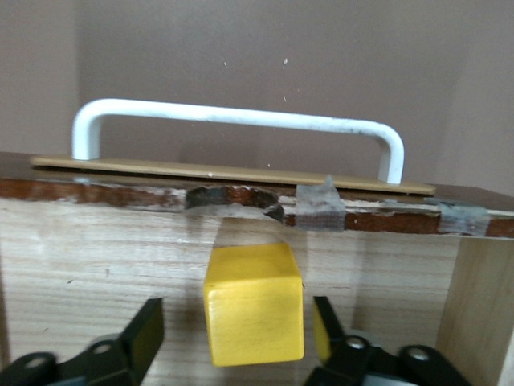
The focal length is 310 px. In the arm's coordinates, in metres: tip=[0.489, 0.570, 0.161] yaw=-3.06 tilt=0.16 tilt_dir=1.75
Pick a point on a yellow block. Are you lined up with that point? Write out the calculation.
Yellow block: pixel (252, 285)
Going straight down, the gripper lands at: (238, 307)
Error right in the image ≈ 0.008 m
Error up in the image ≈ 0.022 m
Image right, in the arm's axes = (cos(yaw), sin(yaw)) = (cos(-3.06), sin(-3.06)) = (-0.997, -0.082)
Image up, in the arm's axes = (-sin(yaw), cos(yaw)) = (0.082, -0.997)
Move = error right * image right + error up * image up = 0.008 * (-0.997, -0.082) + 0.022 * (0.082, -0.997) = (-0.006, -0.023) m
Target = tip + move = (0.489, 0.570) + (-0.006, -0.023) = (0.483, 0.547) m
Length of the move = sqrt((-0.006)^2 + (-0.023)^2) = 0.024 m
Lined up (within 0.02 m)? 0.024 >= 0.02, so no
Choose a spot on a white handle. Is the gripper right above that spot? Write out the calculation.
White handle: pixel (88, 120)
Going straight down, the gripper lands at: (238, 307)
Error right in the image ≈ -0.069 m
Error up in the image ≈ 0.097 m
Image right, in the arm's axes = (cos(yaw), sin(yaw)) = (cos(-3.06), sin(-3.06)) = (-0.997, -0.082)
Image up, in the arm's axes = (-sin(yaw), cos(yaw)) = (0.082, -0.997)
Move = error right * image right + error up * image up = -0.069 * (-0.997, -0.082) + 0.097 * (0.082, -0.997) = (0.077, -0.091) m
Target = tip + move = (0.489, 0.570) + (0.077, -0.091) = (0.566, 0.479) m
Length of the move = sqrt(0.077^2 + (-0.091)^2) = 0.119 m
Lined up (within 0.02 m)? 0.119 >= 0.02, so no
